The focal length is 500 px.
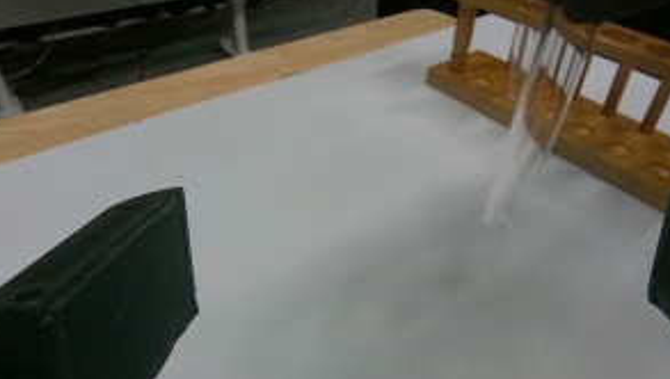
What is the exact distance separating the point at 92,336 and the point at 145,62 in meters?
1.94

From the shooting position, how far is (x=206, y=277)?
10.03 inches

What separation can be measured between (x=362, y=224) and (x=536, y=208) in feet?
0.35

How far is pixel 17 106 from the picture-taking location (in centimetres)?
153.9

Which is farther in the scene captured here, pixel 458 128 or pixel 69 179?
pixel 458 128

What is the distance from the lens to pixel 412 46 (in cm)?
48.1

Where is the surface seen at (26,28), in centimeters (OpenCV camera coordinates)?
(-108.6, -57.0, 184.2)

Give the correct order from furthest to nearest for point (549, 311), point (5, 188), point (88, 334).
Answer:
point (5, 188), point (549, 311), point (88, 334)

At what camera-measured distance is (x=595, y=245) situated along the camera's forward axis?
0.27 metres

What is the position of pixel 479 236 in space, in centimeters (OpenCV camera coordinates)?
(8.2, 2.7, 27.7)

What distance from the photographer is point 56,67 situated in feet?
5.87

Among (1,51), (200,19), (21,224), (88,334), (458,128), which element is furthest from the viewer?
(200,19)

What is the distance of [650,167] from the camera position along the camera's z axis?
307 millimetres

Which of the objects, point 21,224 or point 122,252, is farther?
point 21,224

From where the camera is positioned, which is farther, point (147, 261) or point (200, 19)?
point (200, 19)

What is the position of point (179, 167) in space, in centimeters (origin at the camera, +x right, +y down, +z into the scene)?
(-9.8, -1.4, 32.5)

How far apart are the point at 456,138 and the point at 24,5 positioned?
154.3 centimetres

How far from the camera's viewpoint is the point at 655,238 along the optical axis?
275 millimetres

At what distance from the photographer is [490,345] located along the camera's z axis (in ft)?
0.73

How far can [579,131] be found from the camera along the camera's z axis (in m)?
0.34

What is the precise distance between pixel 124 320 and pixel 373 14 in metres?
2.33

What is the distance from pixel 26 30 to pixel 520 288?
2084mm

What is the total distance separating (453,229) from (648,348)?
0.11 m
